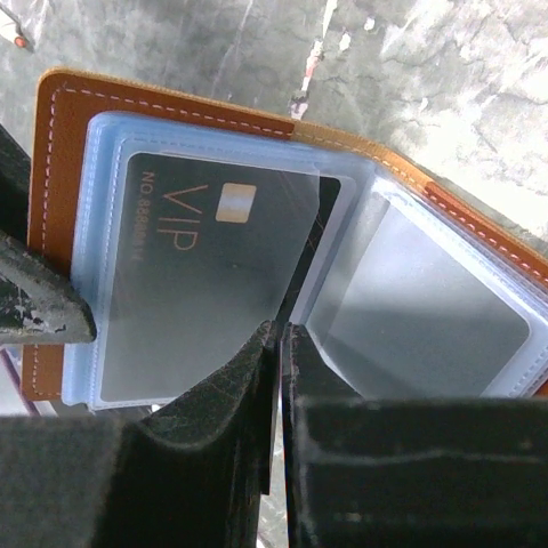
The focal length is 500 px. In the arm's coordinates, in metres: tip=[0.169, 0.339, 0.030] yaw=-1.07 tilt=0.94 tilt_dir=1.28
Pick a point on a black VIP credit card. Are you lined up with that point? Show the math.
Black VIP credit card: at (219, 219)
Going straight down, the gripper lands at: (327, 317)
Error right in the picture: about -0.002 m
Error up in the picture: about 0.036 m
Picture right, in the arm's axes = (cos(yaw), sin(yaw)) = (cos(-1.07), sin(-1.07)) = (0.480, -0.877)
Picture up, in the arm's axes = (-sin(yaw), cos(yaw)) = (0.877, 0.480)
Move = error right * picture right + error up * picture up = -0.002 * (0.480, -0.877) + 0.036 * (0.877, 0.480) = (0.031, 0.019) m
Goal = tip + move = (0.169, 0.339) + (0.031, 0.019) = (0.200, 0.358) m
Distance to move = sqrt(0.031^2 + 0.019^2) = 0.036 m
Lined up (within 0.02 m)? 0.036 >= 0.02, so no
